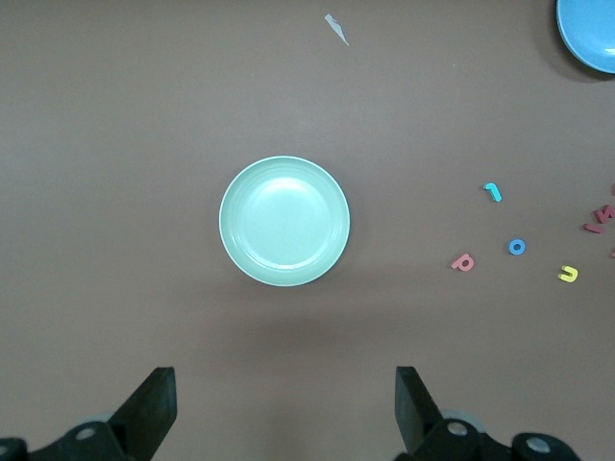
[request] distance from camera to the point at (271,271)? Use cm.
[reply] Approximately 58.3 centimetres.
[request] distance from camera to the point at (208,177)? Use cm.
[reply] Approximately 58.0 centimetres.
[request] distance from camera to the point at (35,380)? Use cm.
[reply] Approximately 62.2 centimetres.
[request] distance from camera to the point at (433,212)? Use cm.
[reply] Approximately 58.3 centimetres.
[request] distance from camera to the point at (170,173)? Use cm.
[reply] Approximately 58.0 centimetres.
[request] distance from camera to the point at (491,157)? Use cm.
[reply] Approximately 57.2 centimetres.
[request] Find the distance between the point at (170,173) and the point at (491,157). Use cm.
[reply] My estimate is 49.9 centimetres.
